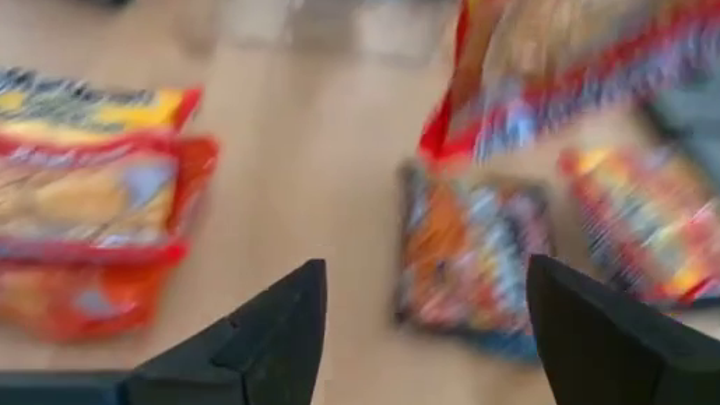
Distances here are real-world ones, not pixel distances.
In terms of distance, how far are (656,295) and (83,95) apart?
1.198ft

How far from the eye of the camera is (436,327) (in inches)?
10.75

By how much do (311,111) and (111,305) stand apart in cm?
22.5

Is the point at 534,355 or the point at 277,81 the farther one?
the point at 277,81

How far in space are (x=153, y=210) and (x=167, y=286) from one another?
60mm

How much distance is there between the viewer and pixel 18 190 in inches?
8.53

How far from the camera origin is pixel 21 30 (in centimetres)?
39.3

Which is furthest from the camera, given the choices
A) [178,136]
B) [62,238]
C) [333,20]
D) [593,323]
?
[333,20]

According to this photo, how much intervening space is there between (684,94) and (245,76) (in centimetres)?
261.2

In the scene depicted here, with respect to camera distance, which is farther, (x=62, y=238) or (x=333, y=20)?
(x=333, y=20)

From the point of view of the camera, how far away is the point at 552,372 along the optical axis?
0.298ft

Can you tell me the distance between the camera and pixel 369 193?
35.0 cm

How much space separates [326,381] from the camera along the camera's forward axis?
0.255 m

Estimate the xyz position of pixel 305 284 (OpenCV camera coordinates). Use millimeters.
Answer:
(-11, 16, 89)

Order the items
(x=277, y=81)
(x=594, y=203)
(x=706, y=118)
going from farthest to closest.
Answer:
1. (x=706, y=118)
2. (x=277, y=81)
3. (x=594, y=203)

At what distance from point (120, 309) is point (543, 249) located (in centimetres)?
25.9

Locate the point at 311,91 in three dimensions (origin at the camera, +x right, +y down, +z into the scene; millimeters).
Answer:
(-44, -100, 413)

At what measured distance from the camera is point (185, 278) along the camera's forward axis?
27.9 cm

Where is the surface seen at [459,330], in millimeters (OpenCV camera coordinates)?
(60, 78, 273)

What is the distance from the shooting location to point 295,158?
1.178ft

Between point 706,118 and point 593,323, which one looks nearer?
point 593,323

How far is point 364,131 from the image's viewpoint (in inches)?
15.46

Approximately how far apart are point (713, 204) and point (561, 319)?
0.320 meters
